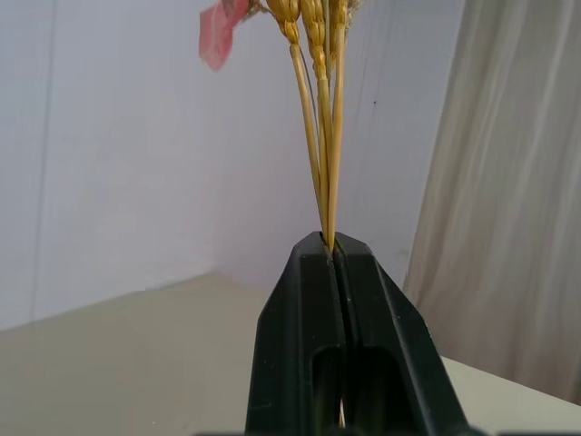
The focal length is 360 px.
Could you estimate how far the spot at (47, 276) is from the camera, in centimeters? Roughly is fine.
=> Close to 49 centimeters.
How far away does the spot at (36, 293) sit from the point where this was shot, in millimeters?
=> About 480 millimeters.
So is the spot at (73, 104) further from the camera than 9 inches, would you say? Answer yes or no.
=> Yes
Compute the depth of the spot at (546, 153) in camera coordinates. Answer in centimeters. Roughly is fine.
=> Its depth is about 108 centimeters.
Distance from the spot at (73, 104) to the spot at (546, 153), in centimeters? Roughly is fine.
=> Best guess: 124 centimeters.
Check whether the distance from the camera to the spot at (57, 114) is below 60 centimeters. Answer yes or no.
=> Yes
